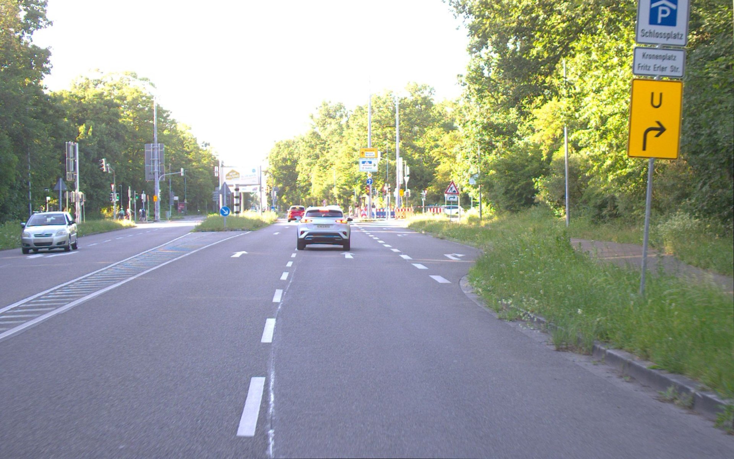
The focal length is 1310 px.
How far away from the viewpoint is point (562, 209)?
7119 cm

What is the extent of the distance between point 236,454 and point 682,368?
15.4ft

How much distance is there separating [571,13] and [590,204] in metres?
20.8

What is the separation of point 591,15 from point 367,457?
2619cm

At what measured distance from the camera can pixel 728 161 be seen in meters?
31.4

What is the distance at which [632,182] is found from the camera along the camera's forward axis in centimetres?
4633

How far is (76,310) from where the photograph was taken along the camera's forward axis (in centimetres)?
1836

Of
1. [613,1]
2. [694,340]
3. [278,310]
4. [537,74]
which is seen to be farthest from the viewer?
[537,74]

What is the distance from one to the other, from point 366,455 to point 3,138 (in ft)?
232

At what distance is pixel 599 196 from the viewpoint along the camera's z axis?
5552 cm

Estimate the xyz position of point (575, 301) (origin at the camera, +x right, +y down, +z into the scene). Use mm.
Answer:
(2573, 926, 15959)

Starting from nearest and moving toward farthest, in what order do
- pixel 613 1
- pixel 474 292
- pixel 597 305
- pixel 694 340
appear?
pixel 694 340
pixel 597 305
pixel 474 292
pixel 613 1

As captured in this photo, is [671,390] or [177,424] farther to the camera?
[671,390]

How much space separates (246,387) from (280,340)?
3769mm

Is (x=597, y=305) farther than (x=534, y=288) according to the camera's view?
No

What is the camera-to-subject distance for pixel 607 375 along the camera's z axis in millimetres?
12177

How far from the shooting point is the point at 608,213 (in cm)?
5403

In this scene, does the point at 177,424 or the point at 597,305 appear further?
the point at 597,305

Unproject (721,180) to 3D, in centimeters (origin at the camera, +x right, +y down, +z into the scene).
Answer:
(971, -119, 3562)

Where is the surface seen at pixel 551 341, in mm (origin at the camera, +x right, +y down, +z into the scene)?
(2156, 1335, 15117)

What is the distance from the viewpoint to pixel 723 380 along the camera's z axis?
10.1 m

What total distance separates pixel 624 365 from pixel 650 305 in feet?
2.66

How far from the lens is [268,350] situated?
13.6m
